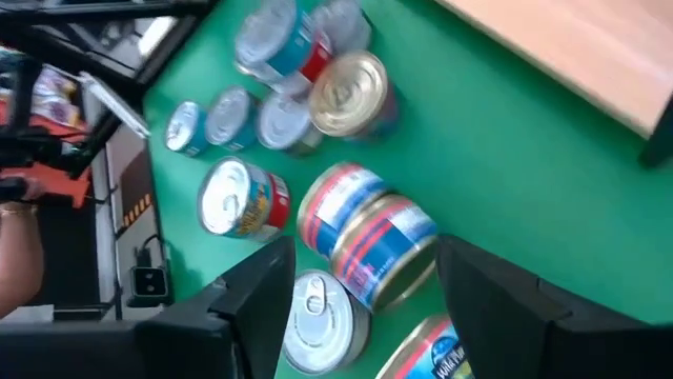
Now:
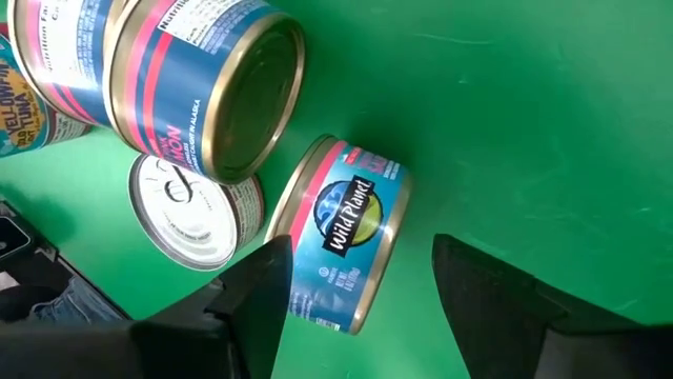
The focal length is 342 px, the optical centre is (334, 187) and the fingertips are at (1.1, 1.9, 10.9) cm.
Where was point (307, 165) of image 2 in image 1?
[428, 323]
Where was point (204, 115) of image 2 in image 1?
[388, 271]
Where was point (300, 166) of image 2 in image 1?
[424, 321]
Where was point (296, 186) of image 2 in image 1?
[419, 333]
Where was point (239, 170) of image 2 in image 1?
[379, 308]
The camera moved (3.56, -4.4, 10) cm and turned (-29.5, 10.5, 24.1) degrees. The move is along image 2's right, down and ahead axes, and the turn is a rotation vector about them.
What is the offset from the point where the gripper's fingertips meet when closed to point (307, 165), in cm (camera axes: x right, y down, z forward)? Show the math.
In image 1: (428, 323)
Lens distortion: small
With the camera's turn undone = (428, 323) rotated by (29.5, -10.5, -24.1) degrees = (369, 110)
Parallax in x = 369 − 307 = 62 px
Pixels from centre = 369 − 334 = 35 px
Depth = (focal length × move right − pixels from centre × move ahead) ÷ parallax = (342 × 3.56 − 35 × 10) ÷ 62 = (1217.52 − 350) ÷ 62 = 867.52 ÷ 62 = 14.0 cm
Right of the camera = (x − centre x) × depth ÷ focal length = (307 − 334) × 14.0 ÷ 342 = -1.1 cm
Down from the camera = (y − centre y) × depth ÷ focal length = (165 − 187) × 14.0 ÷ 342 = -0.9 cm
From the fingertips = (right, down, depth) − fingertips = (-1.1, -0.9, 14.0) − (1.1, 1.9, 10.9) = (-2.2, -2.8, 3.1) cm
If I closed now, would that point be between the fingertips? no
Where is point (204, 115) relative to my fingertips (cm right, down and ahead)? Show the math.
In image 1: (388, 271)
Lens distortion: small
With the camera's turn undone = (388, 271) rotated by (29.5, -10.5, -24.1) degrees = (318, 79)
Parallax in x = 318 − 204 = 114 px
Pixels from centre = 318 − 334 = -16 px
Depth = (focal length × move right − pixels from centre × move ahead) ÷ parallax = (342 × 3.56 − (-16) × 10) ÷ 114 = (1217.52 − (-160)) ÷ 114 = 1377.52 ÷ 114 = 12.1 cm
Right of the camera = (x − centre x) × depth ÷ focal length = (204 − 334) × 12.1 ÷ 342 = -4.6 cm
Down from the camera = (y − centre y) × depth ÷ focal length = (115 − 187) × 12.1 ÷ 342 = -2.5 cm
From the fingertips = (right, down, depth) − fingertips = (-4.6, -2.5, 12.1) − (1.1, 1.9, 10.9) = (-5.7, -4.4, 1.2) cm
If I closed now, would that point be between the fingertips? no
